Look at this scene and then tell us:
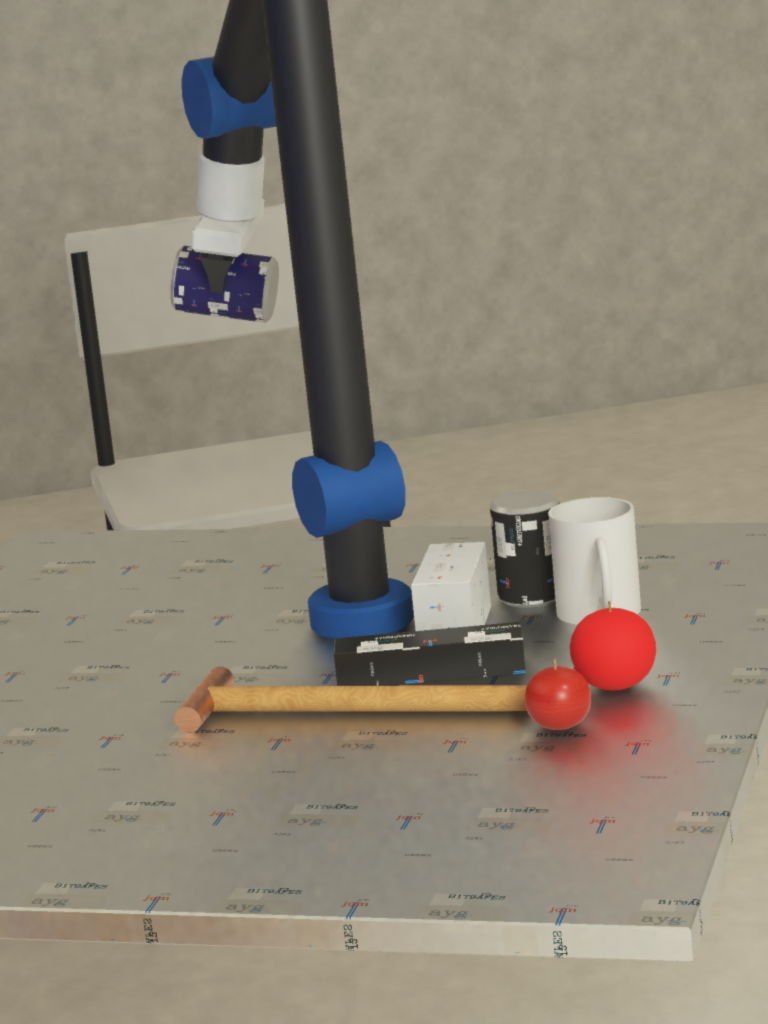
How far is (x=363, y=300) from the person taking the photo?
6.04 m

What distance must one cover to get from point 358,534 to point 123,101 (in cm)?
322.3

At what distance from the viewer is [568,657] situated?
2.66 meters

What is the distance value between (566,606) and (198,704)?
42.4cm

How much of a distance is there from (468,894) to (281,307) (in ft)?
7.75

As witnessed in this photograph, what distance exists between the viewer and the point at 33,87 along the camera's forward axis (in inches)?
226.31

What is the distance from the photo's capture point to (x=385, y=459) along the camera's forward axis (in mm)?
2757

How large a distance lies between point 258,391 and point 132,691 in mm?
3382

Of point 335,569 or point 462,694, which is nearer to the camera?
point 462,694

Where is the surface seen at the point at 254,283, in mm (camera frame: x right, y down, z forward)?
(-143, -253, 2932)

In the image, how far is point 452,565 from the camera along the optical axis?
2.74 meters

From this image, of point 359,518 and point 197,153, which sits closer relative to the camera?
point 359,518

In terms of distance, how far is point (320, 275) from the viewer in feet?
8.80

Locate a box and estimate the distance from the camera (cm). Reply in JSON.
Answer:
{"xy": [430, 655], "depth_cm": 262.3}

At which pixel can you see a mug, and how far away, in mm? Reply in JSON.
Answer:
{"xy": [594, 557], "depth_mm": 2723}

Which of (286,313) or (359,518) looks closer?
(359,518)

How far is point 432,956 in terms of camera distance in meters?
3.59

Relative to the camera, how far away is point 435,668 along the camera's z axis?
2627mm

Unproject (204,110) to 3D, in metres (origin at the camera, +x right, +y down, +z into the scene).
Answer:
(-0.192, -0.430, 2.842)
